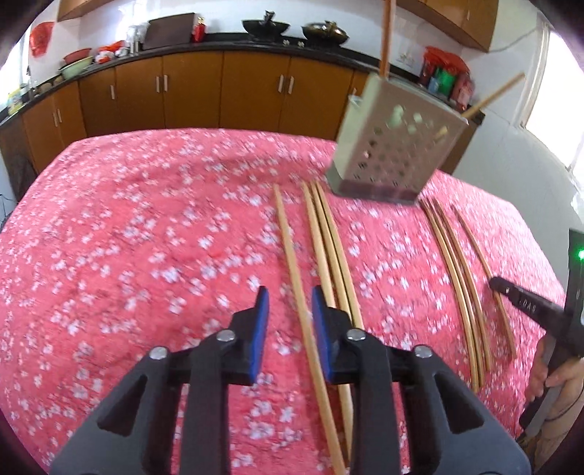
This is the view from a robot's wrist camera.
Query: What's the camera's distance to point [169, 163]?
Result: About 9.5 inches.
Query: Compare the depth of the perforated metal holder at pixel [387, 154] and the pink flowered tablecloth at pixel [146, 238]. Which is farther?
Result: The perforated metal holder.
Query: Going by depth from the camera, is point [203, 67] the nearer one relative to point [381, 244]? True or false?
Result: False.
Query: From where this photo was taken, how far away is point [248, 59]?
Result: About 37.3 inches.
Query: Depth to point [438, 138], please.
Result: About 7.6 inches.
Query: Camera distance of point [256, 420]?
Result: About 3.9 inches.
